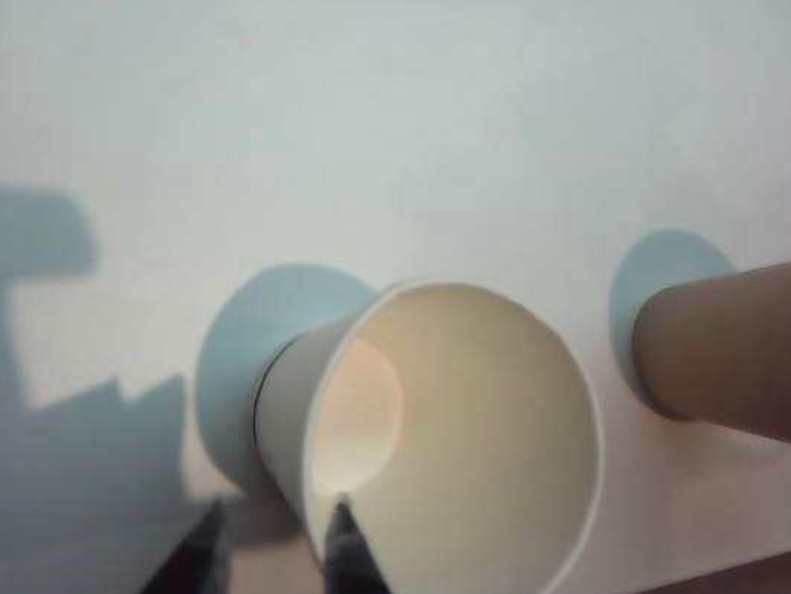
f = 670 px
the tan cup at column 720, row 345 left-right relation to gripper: Right.
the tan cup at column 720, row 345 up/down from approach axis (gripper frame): Down: 0.054 metres.
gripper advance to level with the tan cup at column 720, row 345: 0.118 metres.
